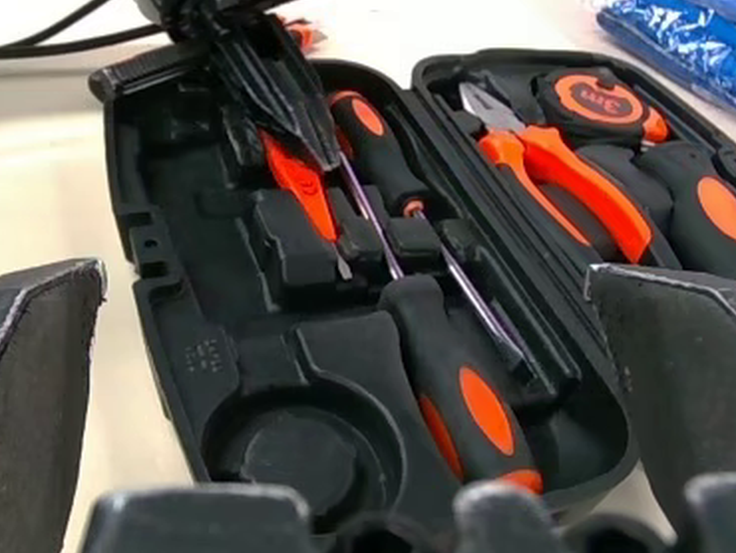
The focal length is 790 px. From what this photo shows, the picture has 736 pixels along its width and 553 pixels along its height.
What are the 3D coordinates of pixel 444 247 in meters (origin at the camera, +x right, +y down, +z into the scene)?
(0.029, -0.012, 0.307)

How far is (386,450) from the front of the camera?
234 millimetres

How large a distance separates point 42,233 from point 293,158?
10.3cm

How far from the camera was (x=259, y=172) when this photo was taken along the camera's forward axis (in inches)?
12.79

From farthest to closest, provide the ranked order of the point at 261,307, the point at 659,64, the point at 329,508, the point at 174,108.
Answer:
the point at 659,64 → the point at 174,108 → the point at 261,307 → the point at 329,508

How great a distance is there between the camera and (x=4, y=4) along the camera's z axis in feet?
1.365

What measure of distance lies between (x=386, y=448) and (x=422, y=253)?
8.8 cm

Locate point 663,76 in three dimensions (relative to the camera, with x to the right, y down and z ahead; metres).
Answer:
(0.184, -0.126, 0.506)

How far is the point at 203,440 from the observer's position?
0.216 metres

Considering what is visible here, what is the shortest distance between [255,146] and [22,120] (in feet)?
0.365

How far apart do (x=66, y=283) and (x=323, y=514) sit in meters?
0.146

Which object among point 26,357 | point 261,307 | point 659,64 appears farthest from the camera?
point 659,64

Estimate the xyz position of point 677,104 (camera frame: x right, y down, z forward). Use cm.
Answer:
(15.5, -8.7, 40.7)

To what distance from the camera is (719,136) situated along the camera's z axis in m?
0.390

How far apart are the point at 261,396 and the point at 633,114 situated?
0.840 feet

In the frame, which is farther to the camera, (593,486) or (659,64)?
(659,64)

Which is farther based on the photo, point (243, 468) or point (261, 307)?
point (261, 307)

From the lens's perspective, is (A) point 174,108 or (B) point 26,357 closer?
(B) point 26,357

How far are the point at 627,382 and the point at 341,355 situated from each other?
6.18 inches

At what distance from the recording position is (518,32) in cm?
52.0

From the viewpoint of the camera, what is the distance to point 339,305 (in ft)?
0.939

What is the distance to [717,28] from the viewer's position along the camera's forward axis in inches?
19.31

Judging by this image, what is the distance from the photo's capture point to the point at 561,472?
0.247 metres
